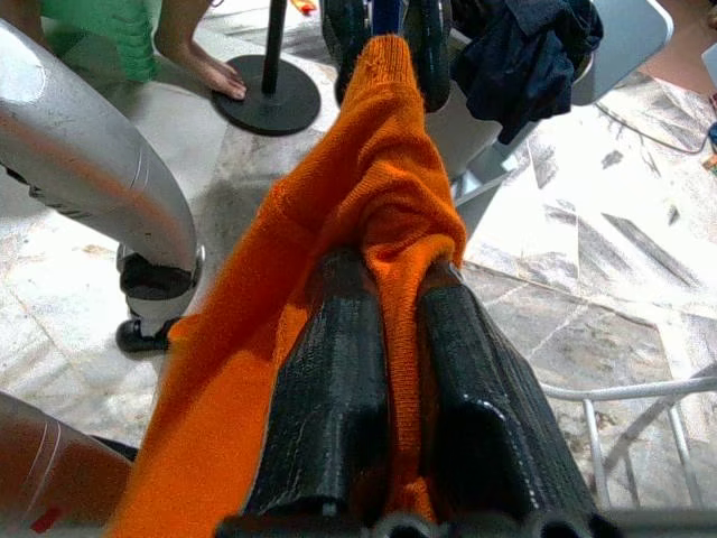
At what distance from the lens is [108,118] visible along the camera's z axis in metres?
0.326

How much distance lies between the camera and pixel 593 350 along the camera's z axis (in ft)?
3.636

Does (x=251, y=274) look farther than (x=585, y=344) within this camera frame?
No

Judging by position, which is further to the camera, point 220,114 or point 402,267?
point 220,114

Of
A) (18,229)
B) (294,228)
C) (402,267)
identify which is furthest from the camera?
(18,229)

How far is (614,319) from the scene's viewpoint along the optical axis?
1177 mm

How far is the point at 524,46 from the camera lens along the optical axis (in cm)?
54.1

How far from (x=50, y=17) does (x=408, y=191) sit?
129.2cm

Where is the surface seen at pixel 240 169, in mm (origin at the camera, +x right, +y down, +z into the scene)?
(-277, -219, 1073)

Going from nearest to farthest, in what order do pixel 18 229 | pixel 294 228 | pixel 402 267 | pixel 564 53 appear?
pixel 402 267 < pixel 294 228 < pixel 564 53 < pixel 18 229

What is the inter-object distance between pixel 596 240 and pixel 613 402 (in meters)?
0.473

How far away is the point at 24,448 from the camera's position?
0.266 meters

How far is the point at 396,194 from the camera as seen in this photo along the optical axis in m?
0.082

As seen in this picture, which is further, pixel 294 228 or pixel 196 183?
pixel 196 183

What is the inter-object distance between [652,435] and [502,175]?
0.703 metres

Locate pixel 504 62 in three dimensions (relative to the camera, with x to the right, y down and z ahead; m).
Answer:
(0.179, -0.244, 0.552)

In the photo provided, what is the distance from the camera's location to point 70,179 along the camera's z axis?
321mm

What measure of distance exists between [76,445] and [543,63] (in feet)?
1.993

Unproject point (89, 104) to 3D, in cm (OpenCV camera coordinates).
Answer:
(-18.4, -10.8, 31.0)

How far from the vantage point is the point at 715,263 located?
4.655ft

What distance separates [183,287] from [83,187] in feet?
0.742

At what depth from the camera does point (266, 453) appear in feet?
0.180

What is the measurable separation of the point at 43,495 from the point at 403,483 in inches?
12.69
